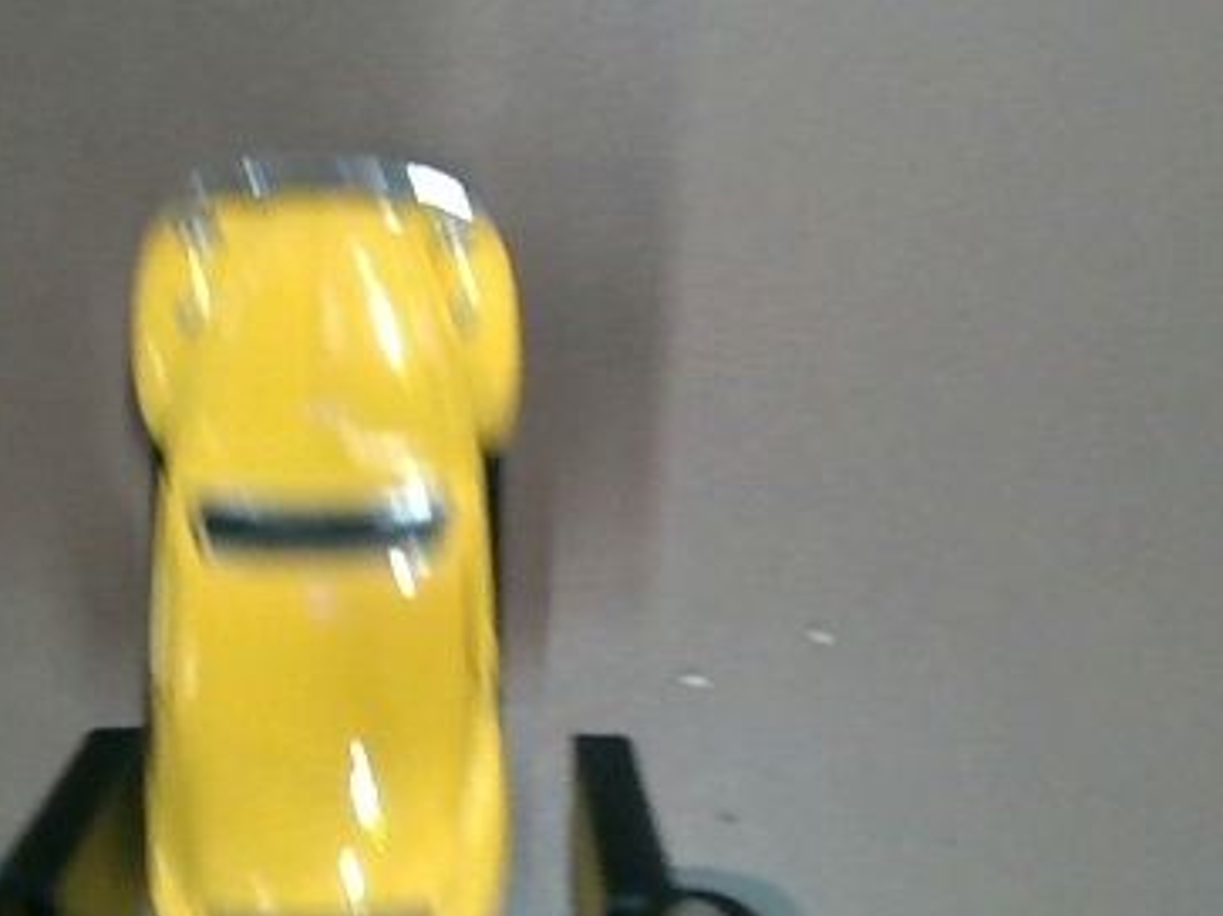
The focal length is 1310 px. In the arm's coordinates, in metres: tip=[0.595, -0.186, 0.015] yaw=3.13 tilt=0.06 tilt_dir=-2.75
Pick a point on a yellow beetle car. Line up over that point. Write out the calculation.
Yellow beetle car: at (328, 304)
Spot straight below the gripper: (367, 802)
Gap right in the picture: about -0.003 m
Gap up in the picture: about 0.064 m
Picture right, in the arm's axes = (cos(yaw), sin(yaw)) = (cos(3.13), sin(3.13)) = (-1.000, 0.012)
Picture up, in the arm's axes = (-sin(yaw), cos(yaw)) = (-0.012, -1.000)
Move = gap right * picture right + gap up * picture up = -0.003 * (-1.000, 0.012) + 0.064 * (-0.012, -1.000) = (0.002, -0.064) m
Target = tip + move = (0.595, -0.186) + (0.002, -0.064) = (0.597, -0.250) m
Length of the move = sqrt(0.002^2 + (-0.064)^2) = 0.064 m
Lined up before the move (within 0.02 m)? 0.064 >= 0.02, so no
